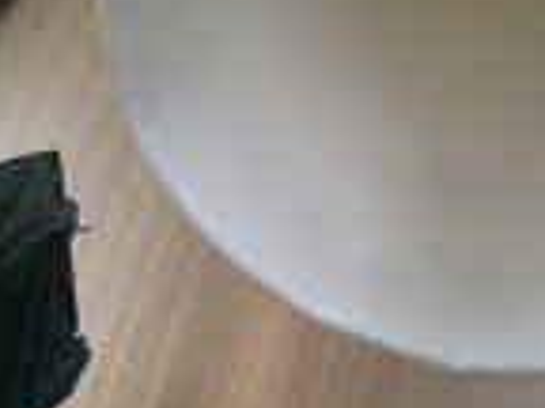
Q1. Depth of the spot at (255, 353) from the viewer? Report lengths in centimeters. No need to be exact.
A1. 17 centimetres

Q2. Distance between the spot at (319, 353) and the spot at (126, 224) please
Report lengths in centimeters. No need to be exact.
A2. 5 centimetres

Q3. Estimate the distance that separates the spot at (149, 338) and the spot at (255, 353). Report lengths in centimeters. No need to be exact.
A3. 2 centimetres

